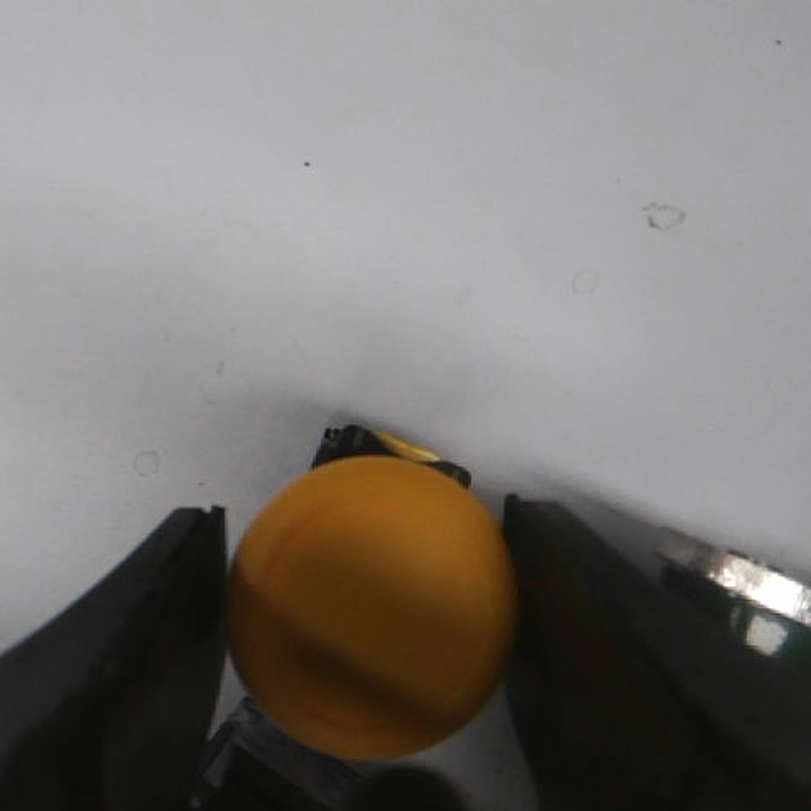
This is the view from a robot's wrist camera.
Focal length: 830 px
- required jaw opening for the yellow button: 4 cm
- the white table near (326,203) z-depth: 18 cm
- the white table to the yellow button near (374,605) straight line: 10 cm
